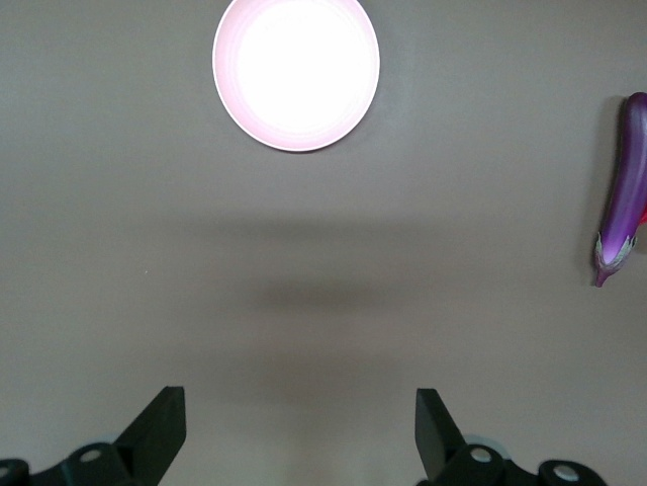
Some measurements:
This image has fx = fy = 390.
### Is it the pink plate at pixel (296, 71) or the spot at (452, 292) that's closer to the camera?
pink plate at pixel (296, 71)

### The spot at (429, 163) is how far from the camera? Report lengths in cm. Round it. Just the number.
51

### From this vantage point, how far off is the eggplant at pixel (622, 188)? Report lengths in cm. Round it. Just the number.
49

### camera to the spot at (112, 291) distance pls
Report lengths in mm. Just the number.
559

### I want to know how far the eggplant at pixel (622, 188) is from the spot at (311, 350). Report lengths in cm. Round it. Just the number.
46

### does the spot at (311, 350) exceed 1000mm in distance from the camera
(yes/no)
no

